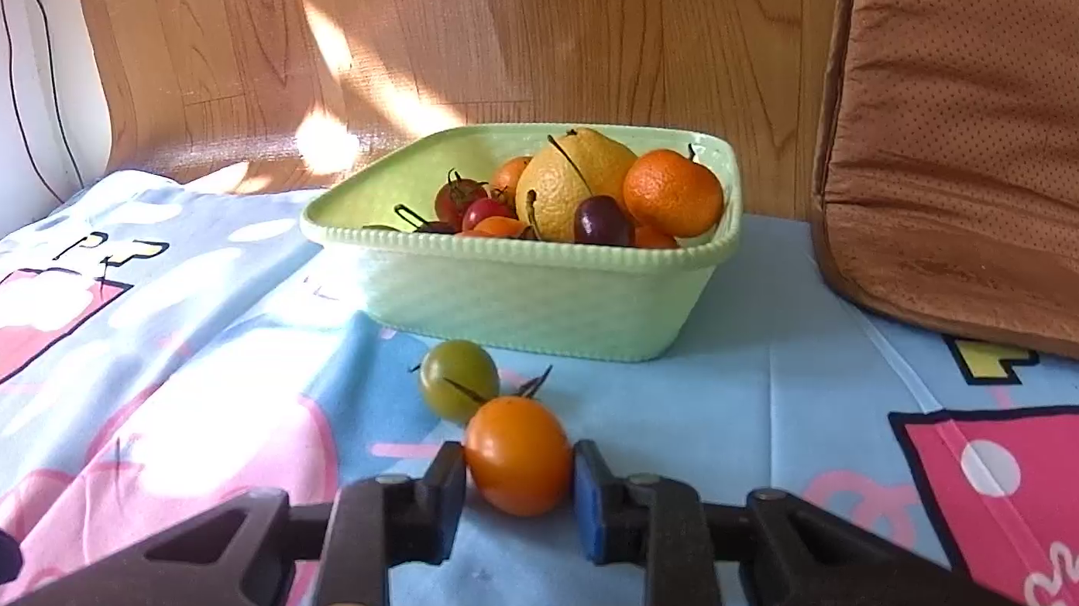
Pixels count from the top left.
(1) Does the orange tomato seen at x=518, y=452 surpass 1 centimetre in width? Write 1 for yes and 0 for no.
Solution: 1
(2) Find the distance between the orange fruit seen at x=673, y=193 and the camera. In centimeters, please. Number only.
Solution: 21.9
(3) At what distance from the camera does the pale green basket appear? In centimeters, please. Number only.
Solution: 19.3
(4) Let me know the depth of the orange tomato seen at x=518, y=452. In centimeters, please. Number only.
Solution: 13.3
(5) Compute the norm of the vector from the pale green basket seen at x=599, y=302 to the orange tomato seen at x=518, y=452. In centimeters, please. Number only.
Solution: 7.6
